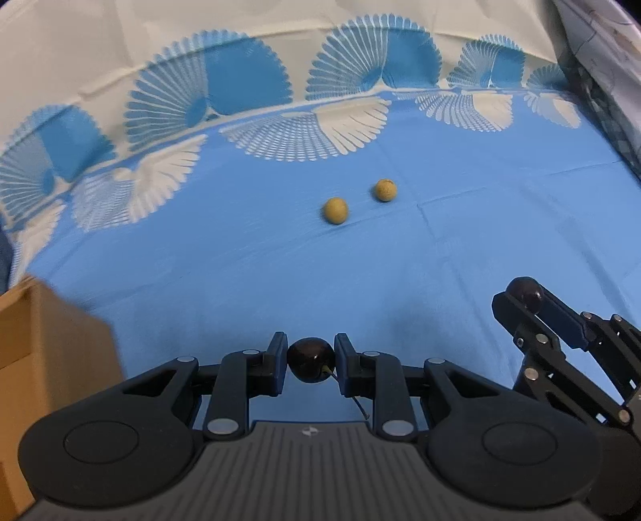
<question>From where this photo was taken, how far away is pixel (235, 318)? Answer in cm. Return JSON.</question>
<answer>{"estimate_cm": 28.6}</answer>
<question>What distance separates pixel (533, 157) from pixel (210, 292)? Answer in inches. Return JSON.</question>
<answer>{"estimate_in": 21.2}</answer>
